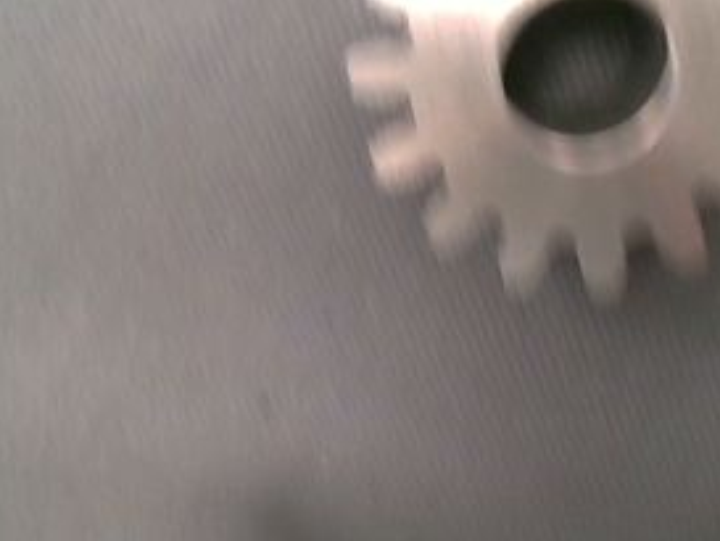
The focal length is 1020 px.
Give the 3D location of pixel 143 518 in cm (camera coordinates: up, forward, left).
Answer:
(-3.3, 13.4, 2.9)

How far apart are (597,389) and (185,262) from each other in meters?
0.052

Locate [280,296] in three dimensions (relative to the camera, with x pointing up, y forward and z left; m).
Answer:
(-0.003, 0.124, 0.009)

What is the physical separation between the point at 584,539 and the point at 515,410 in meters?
0.021

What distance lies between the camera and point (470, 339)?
0.123m

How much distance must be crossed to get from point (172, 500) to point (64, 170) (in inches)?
1.75

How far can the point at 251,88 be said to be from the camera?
11.7 centimetres

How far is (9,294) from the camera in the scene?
127mm

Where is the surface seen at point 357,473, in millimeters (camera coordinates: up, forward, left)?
(-26, 130, 0)

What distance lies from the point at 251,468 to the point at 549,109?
2.30 inches

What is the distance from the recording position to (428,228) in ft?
0.388

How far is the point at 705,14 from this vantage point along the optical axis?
10.5 centimetres

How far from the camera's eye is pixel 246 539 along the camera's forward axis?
0.134 meters

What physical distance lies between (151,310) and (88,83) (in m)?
0.028

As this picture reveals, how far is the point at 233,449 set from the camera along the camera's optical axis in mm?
130

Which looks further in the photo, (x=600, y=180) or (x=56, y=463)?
(x=56, y=463)

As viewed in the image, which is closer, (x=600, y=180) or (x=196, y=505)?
(x=600, y=180)

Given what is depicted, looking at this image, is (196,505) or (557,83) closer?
(557,83)

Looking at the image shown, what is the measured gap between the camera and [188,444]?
13.1 centimetres

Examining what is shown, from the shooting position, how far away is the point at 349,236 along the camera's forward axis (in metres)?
0.120
